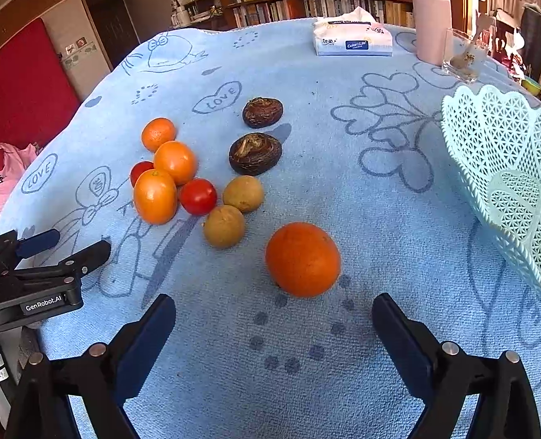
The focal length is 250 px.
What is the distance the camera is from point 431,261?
12.5cm

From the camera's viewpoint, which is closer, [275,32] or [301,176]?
[301,176]

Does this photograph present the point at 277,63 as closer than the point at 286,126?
No

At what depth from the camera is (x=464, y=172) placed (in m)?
0.093

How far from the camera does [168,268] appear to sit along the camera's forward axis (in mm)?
154

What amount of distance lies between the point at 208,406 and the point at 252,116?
23.0cm

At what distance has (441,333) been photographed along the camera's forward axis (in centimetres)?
9.8

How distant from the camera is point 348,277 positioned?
0.132 meters

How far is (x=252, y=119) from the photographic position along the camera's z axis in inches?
8.89

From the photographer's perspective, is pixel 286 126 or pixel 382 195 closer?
pixel 382 195

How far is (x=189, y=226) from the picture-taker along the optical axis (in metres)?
0.174

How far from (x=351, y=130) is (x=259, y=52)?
302 millimetres

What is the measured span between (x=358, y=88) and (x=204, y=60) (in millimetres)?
333

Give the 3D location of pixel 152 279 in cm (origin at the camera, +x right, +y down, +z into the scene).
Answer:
(-7.8, 4.0, 15.1)

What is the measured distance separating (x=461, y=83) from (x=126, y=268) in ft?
1.463

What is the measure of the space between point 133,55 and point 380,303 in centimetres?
58.3

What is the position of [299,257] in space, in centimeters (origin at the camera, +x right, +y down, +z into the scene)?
(1.3, 1.7, 11.1)

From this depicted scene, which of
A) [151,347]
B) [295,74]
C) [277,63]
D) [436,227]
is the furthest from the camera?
[277,63]

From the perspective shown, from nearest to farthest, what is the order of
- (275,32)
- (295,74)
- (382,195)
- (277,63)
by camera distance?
(382,195) < (295,74) < (277,63) < (275,32)

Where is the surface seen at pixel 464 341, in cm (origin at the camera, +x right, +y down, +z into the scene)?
(10.3, 6.4, 9.2)

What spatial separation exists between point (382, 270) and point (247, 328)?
3.20 inches

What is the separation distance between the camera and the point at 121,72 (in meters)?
0.386

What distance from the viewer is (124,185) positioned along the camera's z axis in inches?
8.97
